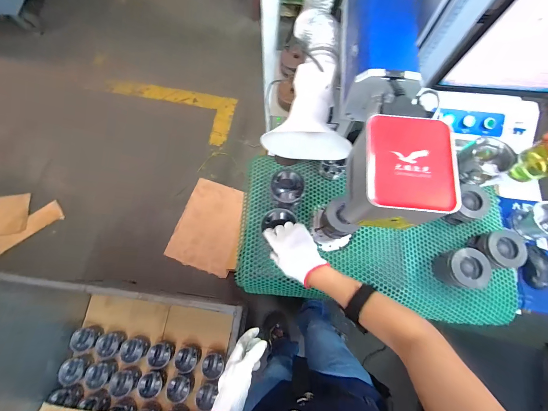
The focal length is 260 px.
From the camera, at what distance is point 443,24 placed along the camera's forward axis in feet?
1.391

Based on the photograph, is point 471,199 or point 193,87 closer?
point 471,199

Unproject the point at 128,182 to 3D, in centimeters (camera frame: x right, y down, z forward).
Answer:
(-97.1, -15.7, 170.6)

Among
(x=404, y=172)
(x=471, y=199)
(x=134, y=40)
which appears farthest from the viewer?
(x=134, y=40)

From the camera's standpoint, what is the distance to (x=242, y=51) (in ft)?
6.715

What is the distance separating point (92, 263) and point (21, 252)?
352 millimetres

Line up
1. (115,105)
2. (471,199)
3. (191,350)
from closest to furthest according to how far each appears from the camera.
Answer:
(471,199) < (191,350) < (115,105)

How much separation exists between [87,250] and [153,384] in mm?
949

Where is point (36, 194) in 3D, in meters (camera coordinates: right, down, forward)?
(-1.424, -0.067, 1.532)

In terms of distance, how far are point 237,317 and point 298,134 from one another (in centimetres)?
50.3

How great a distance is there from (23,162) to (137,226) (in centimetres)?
74.8

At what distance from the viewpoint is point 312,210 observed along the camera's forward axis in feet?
2.295

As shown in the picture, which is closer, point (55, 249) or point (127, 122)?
point (55, 249)

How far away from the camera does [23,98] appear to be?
1.585 metres

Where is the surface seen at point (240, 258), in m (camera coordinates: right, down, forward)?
(-0.086, 0.138, 0.663)

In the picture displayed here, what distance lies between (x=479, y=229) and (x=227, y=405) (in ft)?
2.439

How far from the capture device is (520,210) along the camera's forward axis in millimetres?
719

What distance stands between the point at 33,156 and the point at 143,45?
1.130 m

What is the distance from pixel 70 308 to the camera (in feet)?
3.180

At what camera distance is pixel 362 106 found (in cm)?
40.2

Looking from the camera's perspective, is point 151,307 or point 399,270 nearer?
point 399,270

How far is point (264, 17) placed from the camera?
1.997 feet

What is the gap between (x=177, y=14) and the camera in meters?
2.012
